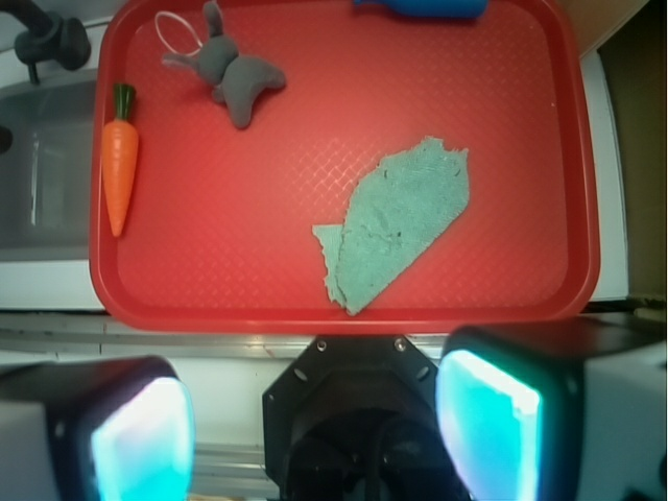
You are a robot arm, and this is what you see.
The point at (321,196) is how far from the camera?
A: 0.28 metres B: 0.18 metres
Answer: A
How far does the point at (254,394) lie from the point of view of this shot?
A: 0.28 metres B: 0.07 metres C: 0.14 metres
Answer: A
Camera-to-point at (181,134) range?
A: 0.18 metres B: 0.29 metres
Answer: B
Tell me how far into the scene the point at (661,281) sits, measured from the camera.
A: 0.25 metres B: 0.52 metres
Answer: A
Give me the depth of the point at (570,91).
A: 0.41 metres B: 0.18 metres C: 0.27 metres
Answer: C
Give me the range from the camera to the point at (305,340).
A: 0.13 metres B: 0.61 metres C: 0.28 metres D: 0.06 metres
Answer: C
